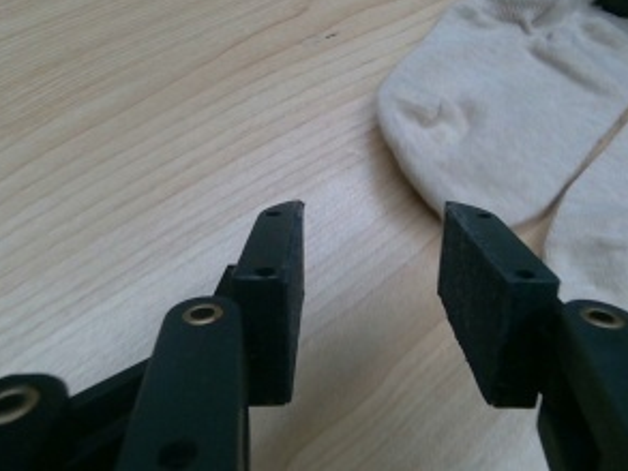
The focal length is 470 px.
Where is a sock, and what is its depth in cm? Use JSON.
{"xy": [506, 95], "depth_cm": 18.2}
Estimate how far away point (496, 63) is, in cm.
19.4
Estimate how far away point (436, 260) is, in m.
0.149
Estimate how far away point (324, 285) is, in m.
0.142
